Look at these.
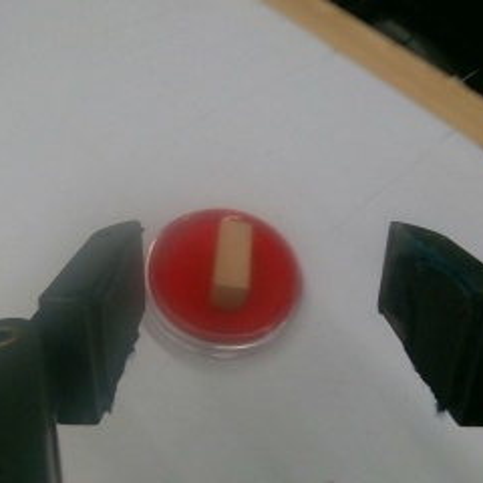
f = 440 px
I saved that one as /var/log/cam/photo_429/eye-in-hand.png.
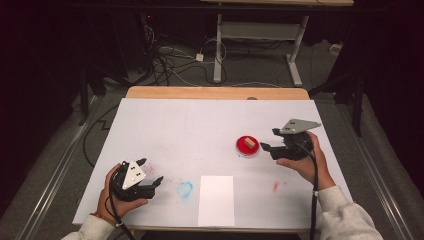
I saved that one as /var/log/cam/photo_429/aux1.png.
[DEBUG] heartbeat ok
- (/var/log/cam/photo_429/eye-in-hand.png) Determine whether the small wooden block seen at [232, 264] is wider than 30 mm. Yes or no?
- No
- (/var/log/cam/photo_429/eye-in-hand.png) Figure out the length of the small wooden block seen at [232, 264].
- About 43 mm
